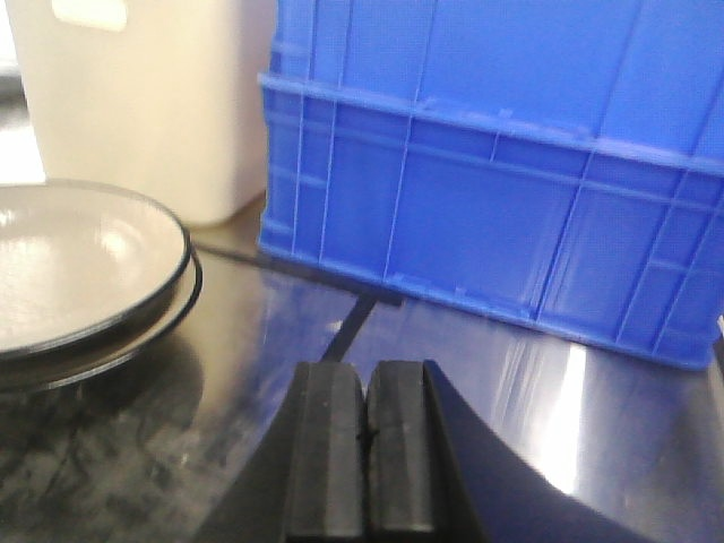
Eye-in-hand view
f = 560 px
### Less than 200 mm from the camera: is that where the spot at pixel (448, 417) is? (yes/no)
Yes.

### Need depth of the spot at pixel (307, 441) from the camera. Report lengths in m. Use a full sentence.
The spot at pixel (307, 441) has a depth from the camera of 0.087 m.

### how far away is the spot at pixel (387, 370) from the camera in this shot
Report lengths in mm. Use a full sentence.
The camera sees the spot at pixel (387, 370) at a depth of 110 mm.

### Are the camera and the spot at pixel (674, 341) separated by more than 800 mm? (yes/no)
No.

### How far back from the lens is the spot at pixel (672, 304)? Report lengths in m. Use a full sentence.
In camera coordinates, the spot at pixel (672, 304) has a depth of 0.454 m.

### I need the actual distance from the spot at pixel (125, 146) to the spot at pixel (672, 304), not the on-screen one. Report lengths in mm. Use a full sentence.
The actual distance between the spot at pixel (125, 146) and the spot at pixel (672, 304) is close to 520 mm.

